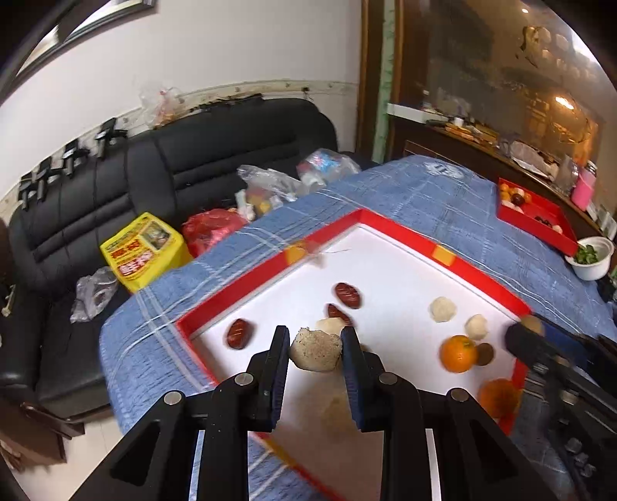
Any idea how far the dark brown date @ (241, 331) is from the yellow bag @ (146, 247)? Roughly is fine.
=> 0.62 meters
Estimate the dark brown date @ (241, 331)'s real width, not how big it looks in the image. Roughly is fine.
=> 0.02 meters
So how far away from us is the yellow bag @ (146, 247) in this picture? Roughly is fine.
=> 0.60 meters
